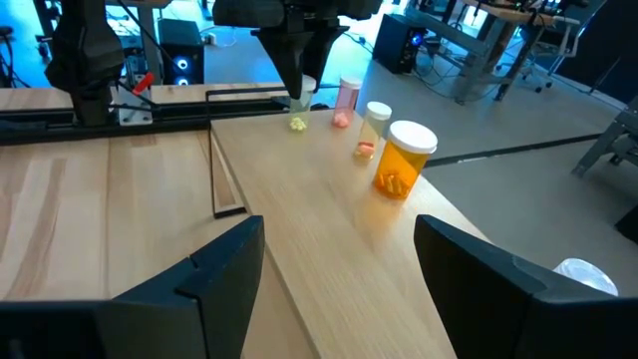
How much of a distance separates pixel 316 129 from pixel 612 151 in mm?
2821

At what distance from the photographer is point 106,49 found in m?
0.462

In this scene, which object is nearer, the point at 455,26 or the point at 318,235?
the point at 318,235

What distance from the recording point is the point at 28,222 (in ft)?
1.279

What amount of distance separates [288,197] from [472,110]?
303.5 centimetres

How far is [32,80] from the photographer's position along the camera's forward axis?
1934 millimetres

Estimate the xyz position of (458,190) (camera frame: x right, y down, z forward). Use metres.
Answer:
(0.850, 0.092, 1.942)

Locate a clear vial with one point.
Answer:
(371,130)

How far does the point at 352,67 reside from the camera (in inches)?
126.29

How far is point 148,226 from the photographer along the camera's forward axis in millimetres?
417

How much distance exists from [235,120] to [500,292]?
351 millimetres

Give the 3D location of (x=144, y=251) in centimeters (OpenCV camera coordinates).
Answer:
(-20.8, 9.2, 38.8)

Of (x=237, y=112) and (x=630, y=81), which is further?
(x=630, y=81)

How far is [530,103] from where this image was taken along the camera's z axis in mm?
3308

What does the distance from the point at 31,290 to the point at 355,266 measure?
13.31 inches

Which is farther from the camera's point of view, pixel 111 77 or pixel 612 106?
pixel 612 106

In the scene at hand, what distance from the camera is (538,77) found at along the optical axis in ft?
12.009

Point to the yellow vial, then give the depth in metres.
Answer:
(298, 122), 0.383 metres

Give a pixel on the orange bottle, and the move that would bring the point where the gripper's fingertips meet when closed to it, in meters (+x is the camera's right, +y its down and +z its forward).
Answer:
[401,160], offset (0.067, -0.033, 0.187)

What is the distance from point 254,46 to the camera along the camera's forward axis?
3.178 meters

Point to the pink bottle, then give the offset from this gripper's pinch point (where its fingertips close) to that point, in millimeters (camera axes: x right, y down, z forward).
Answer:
[345, 104], offset (25, -106, 290)
